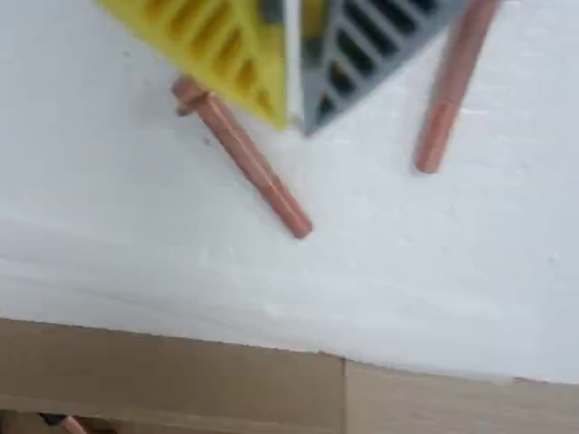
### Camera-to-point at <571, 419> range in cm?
22.0 cm

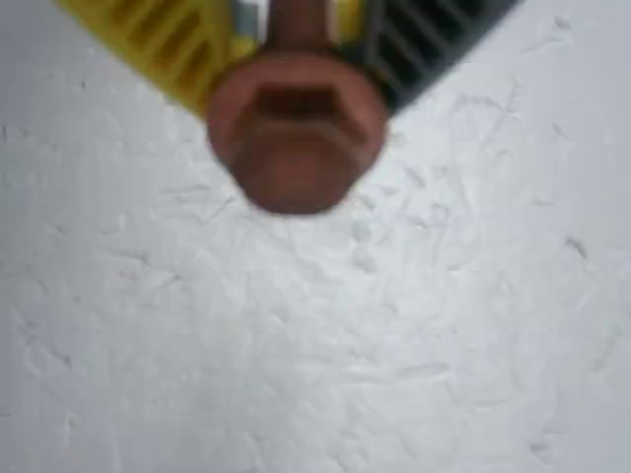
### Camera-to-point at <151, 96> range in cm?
23.7 cm

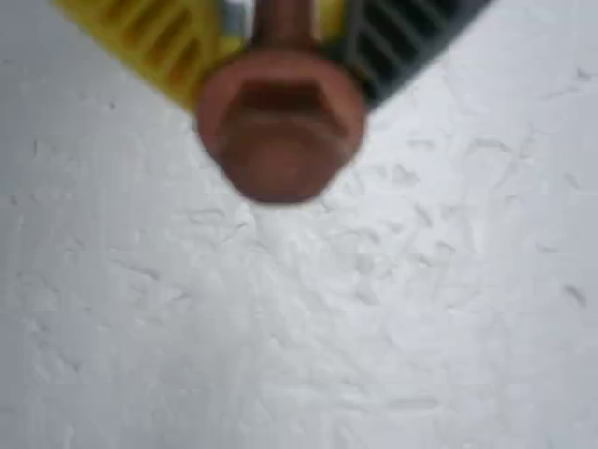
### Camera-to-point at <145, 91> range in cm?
22.9 cm

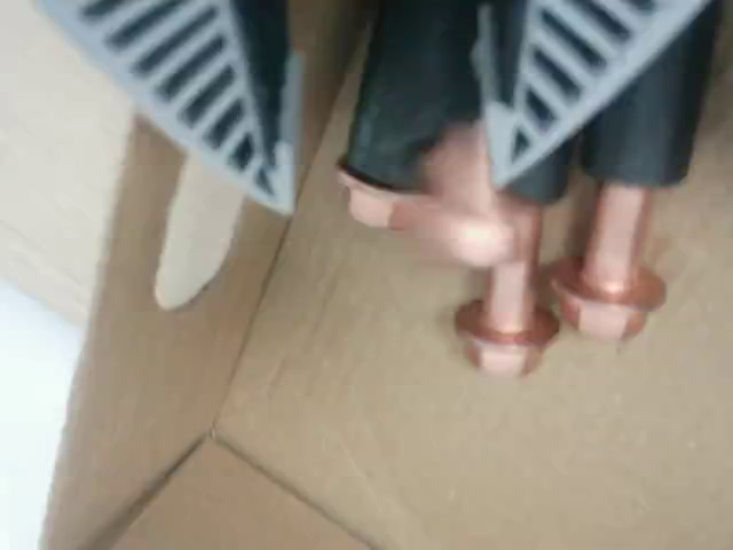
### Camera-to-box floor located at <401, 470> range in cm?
15.4 cm

